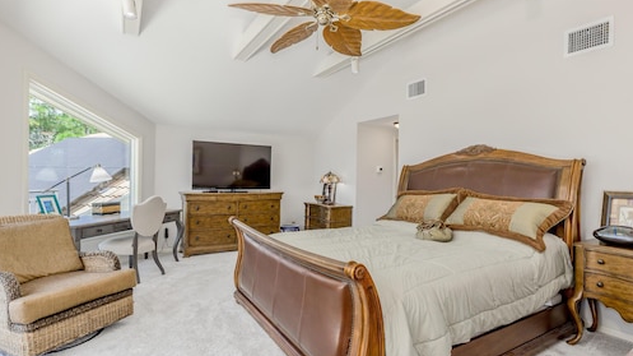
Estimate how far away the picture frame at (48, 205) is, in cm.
370.2
